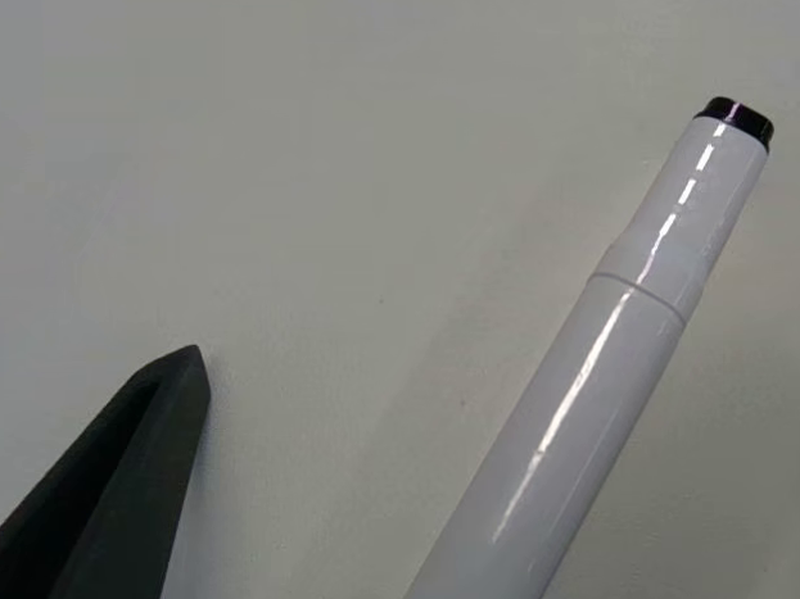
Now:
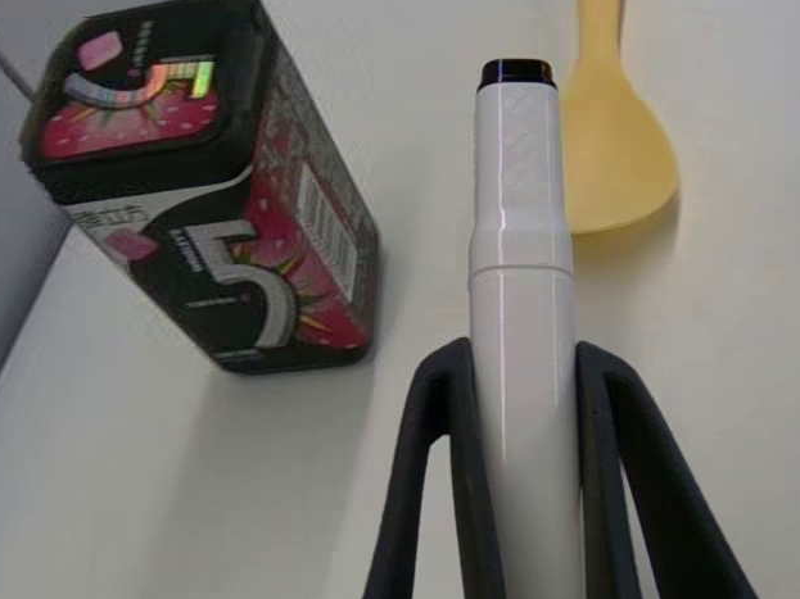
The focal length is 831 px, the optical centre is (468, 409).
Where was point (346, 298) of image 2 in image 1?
out of view
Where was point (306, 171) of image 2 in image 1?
out of view
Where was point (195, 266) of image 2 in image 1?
out of view
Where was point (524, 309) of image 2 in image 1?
moved
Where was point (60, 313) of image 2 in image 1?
out of view
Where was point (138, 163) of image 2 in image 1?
out of view
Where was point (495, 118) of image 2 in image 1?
moved
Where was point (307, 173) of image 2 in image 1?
out of view
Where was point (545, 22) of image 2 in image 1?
out of view
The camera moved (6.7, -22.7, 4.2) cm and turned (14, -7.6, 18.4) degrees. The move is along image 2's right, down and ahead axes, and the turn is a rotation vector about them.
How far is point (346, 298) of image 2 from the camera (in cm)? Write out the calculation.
In image 1: out of view, so can't triangulate
Depth by eye: about 19.2 cm
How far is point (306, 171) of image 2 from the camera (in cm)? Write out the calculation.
In image 1: out of view, so can't triangulate
Depth by eye: about 17.1 cm
